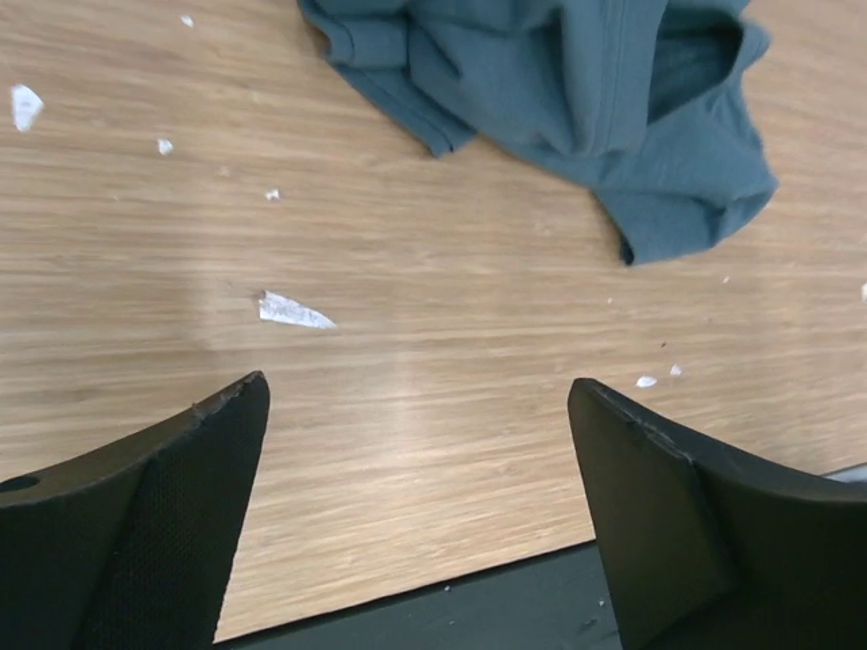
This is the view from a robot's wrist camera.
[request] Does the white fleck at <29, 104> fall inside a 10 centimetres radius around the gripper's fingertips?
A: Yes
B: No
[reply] B
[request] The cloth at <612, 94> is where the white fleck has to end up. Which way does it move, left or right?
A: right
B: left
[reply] A
